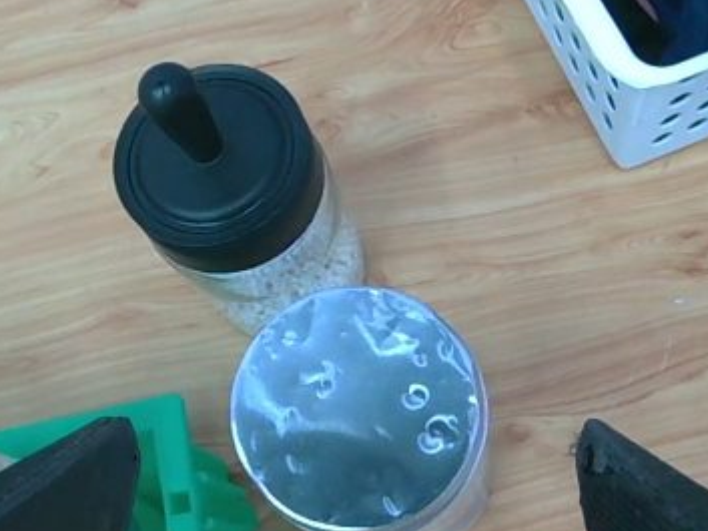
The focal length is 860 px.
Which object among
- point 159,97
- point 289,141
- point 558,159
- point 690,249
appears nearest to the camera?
point 159,97

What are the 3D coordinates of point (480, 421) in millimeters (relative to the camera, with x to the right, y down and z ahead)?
(28, 34, 186)

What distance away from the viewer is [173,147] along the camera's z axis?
0.872ft

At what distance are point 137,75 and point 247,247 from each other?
0.19 metres

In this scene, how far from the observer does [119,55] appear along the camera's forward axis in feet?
1.38

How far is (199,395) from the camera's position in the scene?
354 millimetres

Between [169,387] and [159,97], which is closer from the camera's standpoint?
[159,97]

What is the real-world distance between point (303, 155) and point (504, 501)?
0.503ft

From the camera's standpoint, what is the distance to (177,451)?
0.27m

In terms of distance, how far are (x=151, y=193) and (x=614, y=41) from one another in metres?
0.16

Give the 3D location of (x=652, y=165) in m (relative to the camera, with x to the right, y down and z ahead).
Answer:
(0.124, -0.041, 0.358)

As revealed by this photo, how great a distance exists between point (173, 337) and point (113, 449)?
22.8 centimetres

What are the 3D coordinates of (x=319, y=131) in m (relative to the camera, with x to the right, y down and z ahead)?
(-0.015, -0.059, 0.389)

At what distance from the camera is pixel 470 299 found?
13.79 inches

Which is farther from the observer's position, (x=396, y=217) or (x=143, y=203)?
(x=396, y=217)

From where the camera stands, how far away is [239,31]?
414 mm

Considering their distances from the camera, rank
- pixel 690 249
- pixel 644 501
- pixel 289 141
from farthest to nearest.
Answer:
pixel 690 249, pixel 289 141, pixel 644 501

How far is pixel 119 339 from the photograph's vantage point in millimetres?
369

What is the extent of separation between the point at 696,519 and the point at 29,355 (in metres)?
0.33

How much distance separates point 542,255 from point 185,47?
19.5cm

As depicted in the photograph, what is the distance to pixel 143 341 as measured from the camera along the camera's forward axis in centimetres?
36.7

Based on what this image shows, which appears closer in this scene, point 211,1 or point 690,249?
point 690,249

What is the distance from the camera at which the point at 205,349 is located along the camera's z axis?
1.185 feet
